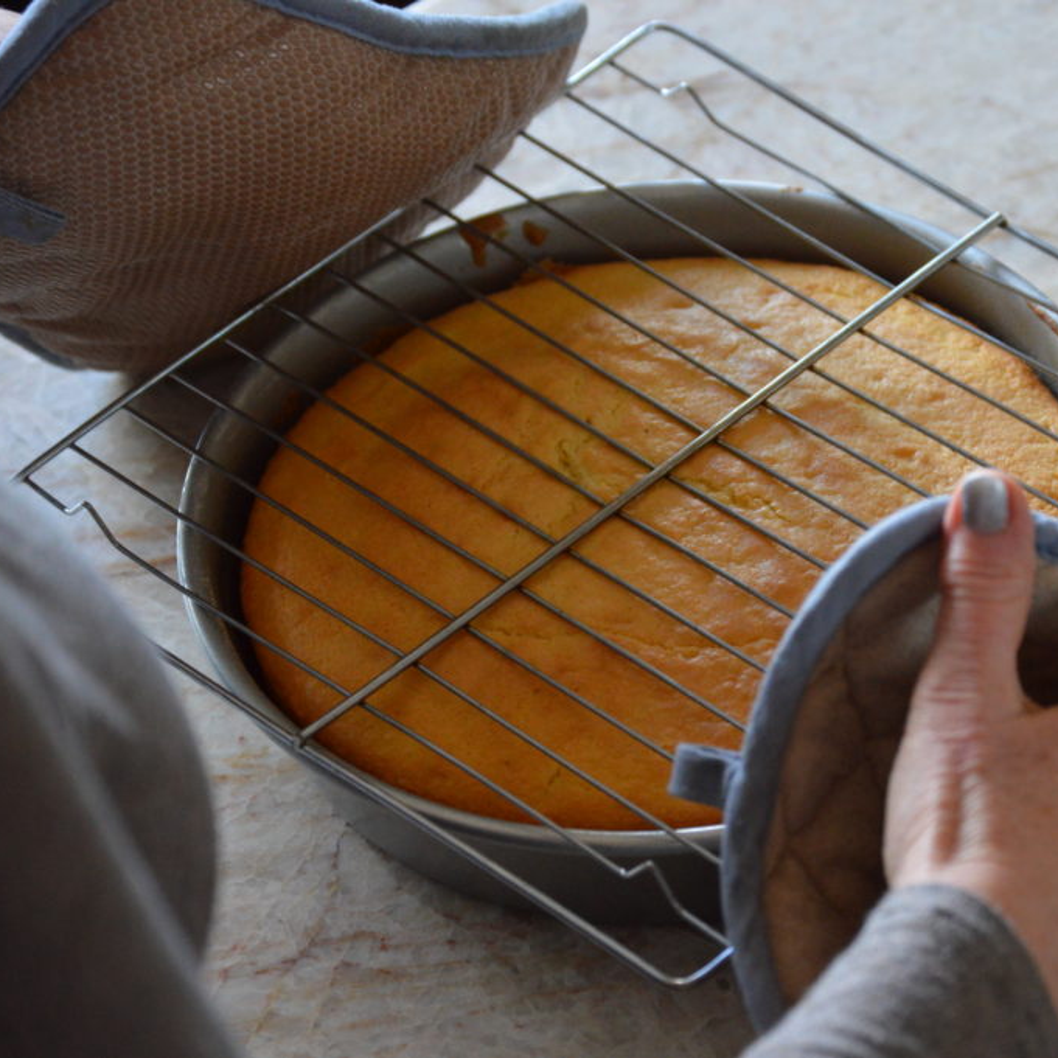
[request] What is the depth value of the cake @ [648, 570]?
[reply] 22.4 in
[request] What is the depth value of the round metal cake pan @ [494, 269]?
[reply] 26.0 in
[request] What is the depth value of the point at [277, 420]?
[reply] 24.7 in
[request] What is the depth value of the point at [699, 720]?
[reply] 21.4 in
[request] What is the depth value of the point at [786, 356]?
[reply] 24.2 in
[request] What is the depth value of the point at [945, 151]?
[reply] 29.5 in
